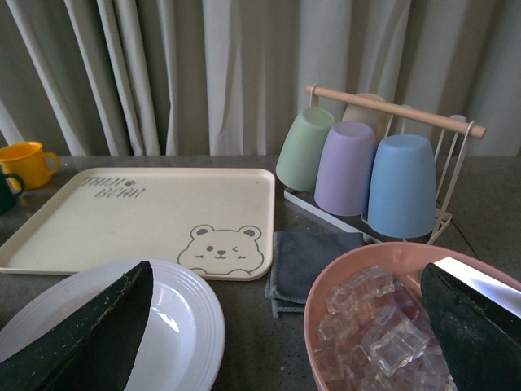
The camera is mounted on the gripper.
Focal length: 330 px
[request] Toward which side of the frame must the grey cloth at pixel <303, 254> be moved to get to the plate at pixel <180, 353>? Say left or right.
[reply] Left.
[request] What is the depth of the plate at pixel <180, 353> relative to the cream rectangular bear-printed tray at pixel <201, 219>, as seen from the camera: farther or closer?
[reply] Closer.
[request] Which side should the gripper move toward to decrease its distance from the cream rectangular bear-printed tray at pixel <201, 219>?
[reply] Left.
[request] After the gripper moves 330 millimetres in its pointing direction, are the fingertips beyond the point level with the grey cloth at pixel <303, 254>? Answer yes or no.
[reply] Yes.
